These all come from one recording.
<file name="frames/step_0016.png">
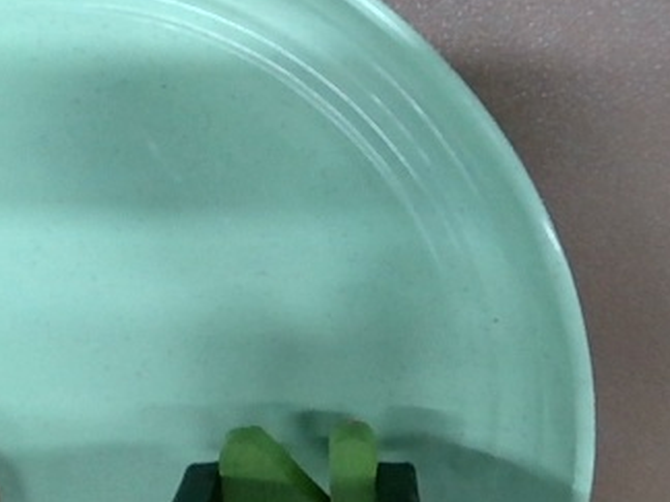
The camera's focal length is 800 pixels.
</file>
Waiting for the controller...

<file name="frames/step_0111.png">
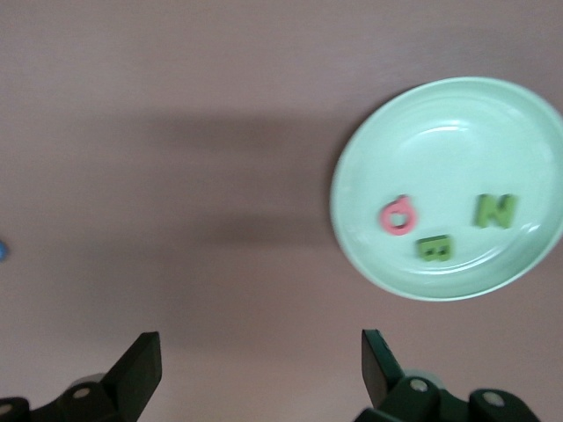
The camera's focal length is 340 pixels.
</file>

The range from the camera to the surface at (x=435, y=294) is 13 inches.
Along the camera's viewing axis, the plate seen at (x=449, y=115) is 11 inches out.
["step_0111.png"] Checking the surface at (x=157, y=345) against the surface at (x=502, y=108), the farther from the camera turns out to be the surface at (x=502, y=108).
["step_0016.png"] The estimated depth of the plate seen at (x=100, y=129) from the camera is 6 inches.
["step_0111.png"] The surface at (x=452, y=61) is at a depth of 11 inches.
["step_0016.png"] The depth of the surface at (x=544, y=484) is 6 inches.
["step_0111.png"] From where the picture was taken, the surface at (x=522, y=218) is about 12 inches away.
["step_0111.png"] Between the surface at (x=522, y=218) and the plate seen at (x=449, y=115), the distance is 5 inches.
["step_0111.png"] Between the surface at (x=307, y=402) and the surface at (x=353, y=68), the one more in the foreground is the surface at (x=353, y=68).
